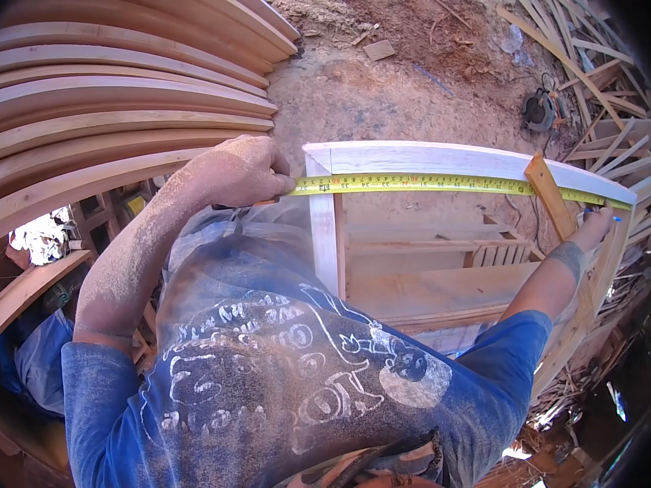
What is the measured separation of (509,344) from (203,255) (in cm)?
41.7

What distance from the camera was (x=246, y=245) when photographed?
1.104ft

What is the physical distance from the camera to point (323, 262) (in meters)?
0.346

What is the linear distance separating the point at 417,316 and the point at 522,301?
12.40 inches

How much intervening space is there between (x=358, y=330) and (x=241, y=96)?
94.6 cm

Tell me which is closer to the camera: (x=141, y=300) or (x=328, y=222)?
(x=141, y=300)

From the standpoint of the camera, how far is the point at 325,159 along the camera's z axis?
28.5cm

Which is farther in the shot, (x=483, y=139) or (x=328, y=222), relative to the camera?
(x=483, y=139)

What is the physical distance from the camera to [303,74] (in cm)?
98.0

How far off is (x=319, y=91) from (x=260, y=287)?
105.5 centimetres

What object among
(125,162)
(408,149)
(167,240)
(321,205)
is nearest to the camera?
(167,240)

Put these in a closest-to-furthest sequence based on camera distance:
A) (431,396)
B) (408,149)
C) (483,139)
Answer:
(431,396) → (408,149) → (483,139)

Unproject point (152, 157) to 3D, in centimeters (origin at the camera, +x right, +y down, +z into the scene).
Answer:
(-41.5, -21.6, 47.4)

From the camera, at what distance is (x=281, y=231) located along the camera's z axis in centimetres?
50.7

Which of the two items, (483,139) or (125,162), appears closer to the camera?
(125,162)

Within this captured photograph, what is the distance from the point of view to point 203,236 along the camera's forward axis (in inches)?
17.69

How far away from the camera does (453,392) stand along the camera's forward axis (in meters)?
0.175

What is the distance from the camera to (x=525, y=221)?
1.259m

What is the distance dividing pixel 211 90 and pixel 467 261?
1149mm

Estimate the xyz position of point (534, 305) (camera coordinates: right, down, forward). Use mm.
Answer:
(294, 82, 249)

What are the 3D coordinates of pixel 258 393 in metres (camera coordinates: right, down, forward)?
(-0.046, 0.104, 0.148)

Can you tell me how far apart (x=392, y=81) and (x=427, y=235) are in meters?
0.850

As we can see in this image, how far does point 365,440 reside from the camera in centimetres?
12.7
